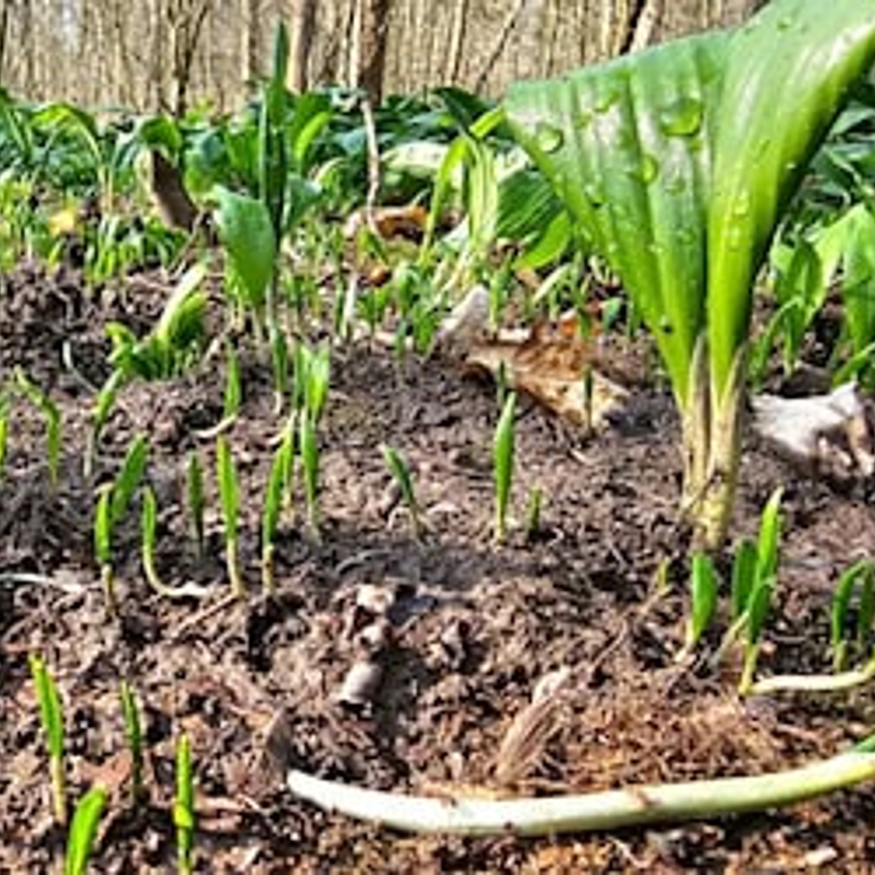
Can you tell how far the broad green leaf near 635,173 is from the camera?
0.456 meters.

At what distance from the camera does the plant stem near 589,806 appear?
0.398 meters.

